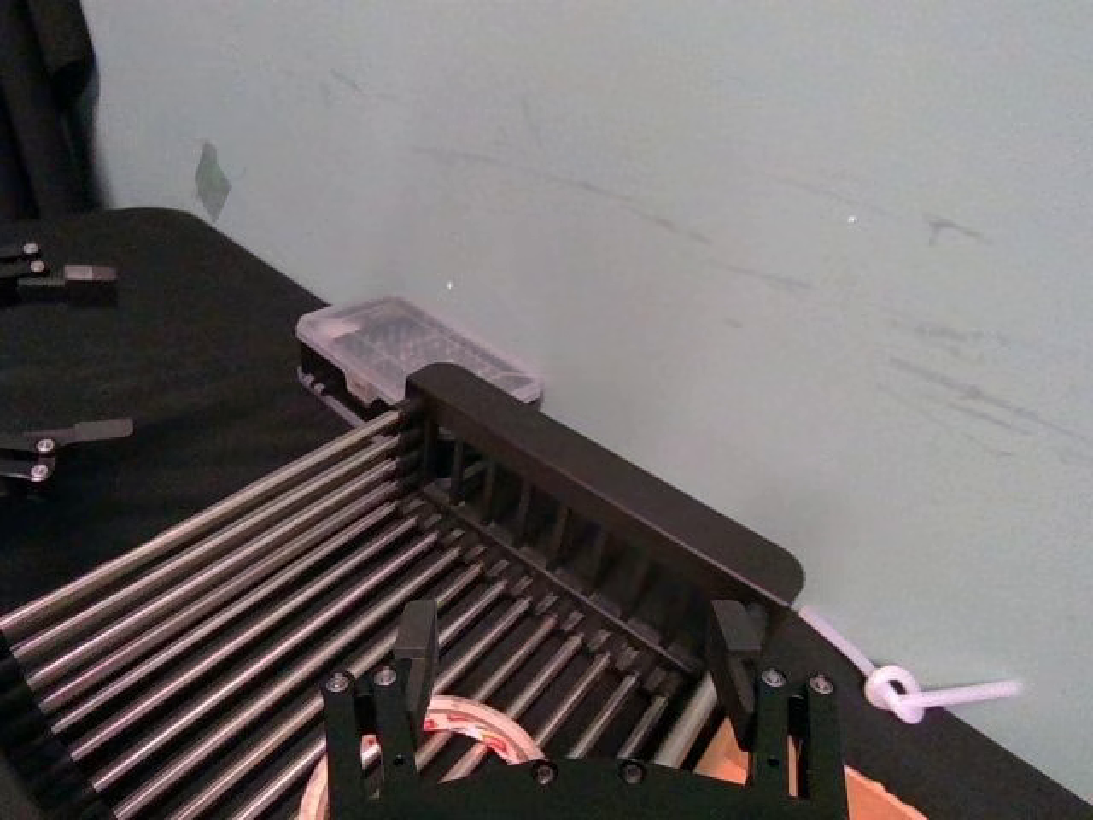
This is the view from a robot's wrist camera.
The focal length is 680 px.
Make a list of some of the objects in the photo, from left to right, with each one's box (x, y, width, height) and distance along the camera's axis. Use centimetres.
1. black metal dish rack: [0, 366, 803, 454]; 27.7 cm
2. clear plastic box: [295, 297, 246, 108]; 44.9 cm
3. roll of tape: [299, 695, 246, 125]; 27.0 cm

